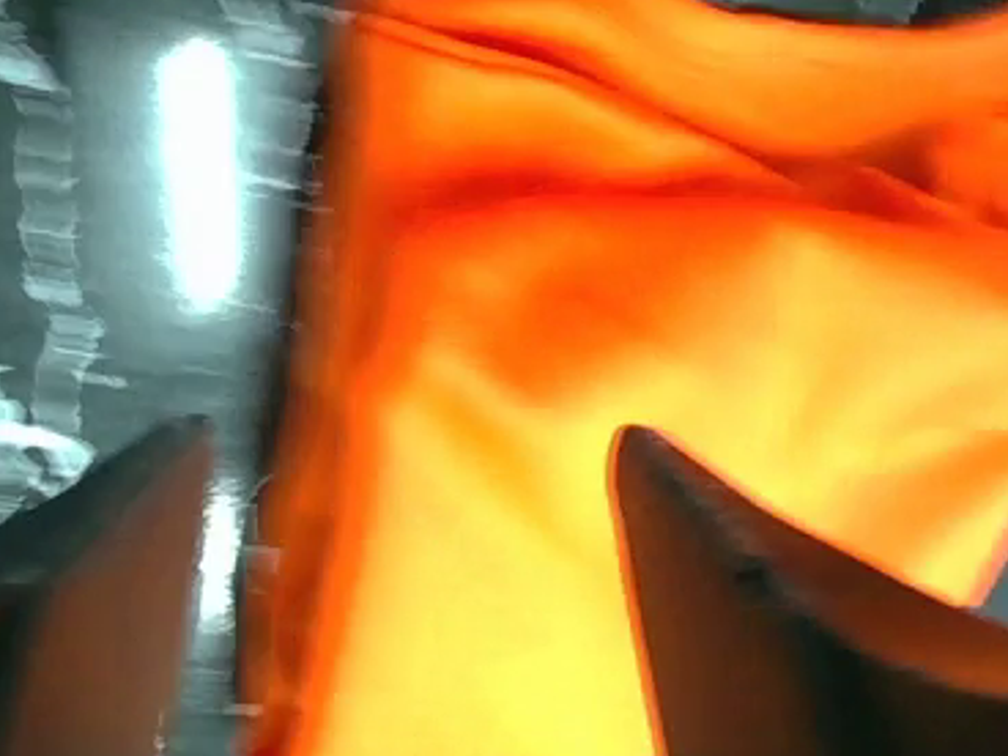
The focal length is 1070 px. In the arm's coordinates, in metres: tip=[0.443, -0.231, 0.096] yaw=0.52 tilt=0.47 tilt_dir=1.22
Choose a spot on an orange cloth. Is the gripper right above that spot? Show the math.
Orange cloth: at (814, 250)
Going straight down, the gripper lands at: (270, 203)
Offset right in the image ≈ 0.107 m
Offset up in the image ≈ -0.013 m
Image right, in the arm's axes = (cos(yaw), sin(yaw)) = (cos(0.52), sin(0.52)) = (0.868, 0.497)
Image up, in the arm's axes = (-sin(yaw), cos(yaw)) = (-0.497, 0.868)
Move = offset right × image right + offset up × image up = 0.107 × (0.868, 0.497) + (-0.013) × (-0.497, 0.868) = (0.099, 0.042) m
Goal = tip + move = (0.443, -0.231) + (0.099, 0.042) = (0.542, -0.189) m
Length of the move = √(0.099² + 0.042²) = 0.108 m
Lined up (within 0.02 m)? 0.108 ≥ 0.02, so no
